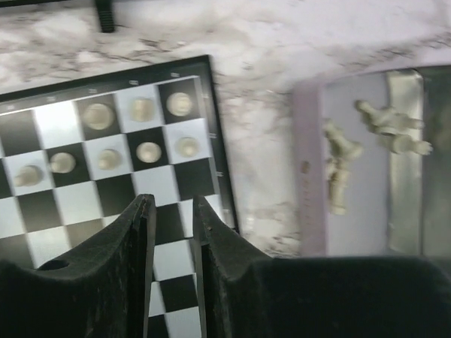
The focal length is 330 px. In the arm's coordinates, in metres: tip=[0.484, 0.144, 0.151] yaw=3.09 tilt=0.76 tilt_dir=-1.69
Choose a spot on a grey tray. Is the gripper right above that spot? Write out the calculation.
Grey tray: at (443, 167)
Spot straight below the gripper: (170, 168)
Offset right in the image ≈ 0.225 m
Offset up in the image ≈ -0.002 m
Image right, in the arm's axes = (cos(yaw), sin(yaw)) = (cos(3.09), sin(3.09)) = (-0.999, 0.052)
Image up, in the arm's axes = (-sin(yaw), cos(yaw)) = (-0.052, -0.999)
Move = offset right × image right + offset up × image up = 0.225 × (-0.999, 0.052) + (-0.002) × (-0.052, -0.999) = (-0.225, 0.014) m
Target = tip + move = (0.484, 0.144) + (-0.225, 0.014) = (0.259, 0.158) m
Distance to move = √((-0.225)² + 0.014²) = 0.225 m
Lined up (within 0.02 m)? 0.225 ≥ 0.02, so no
